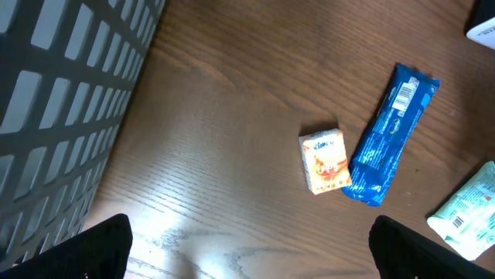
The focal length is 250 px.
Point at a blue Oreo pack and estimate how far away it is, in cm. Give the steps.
Location: (413, 89)
Edges: (358, 199), (420, 72)
Apparent size = √((420 - 358)² + (199 - 72)²) = 141 px
Physical size ≈ 18.5 cm
Distance = focal length · physical size / apparent size = 250 · 18.5 / 141 = 32.8 cm
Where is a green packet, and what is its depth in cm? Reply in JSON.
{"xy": [462, 221], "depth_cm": 36.1}
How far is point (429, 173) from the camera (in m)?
0.371
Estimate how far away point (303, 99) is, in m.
0.332
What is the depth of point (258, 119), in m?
0.327
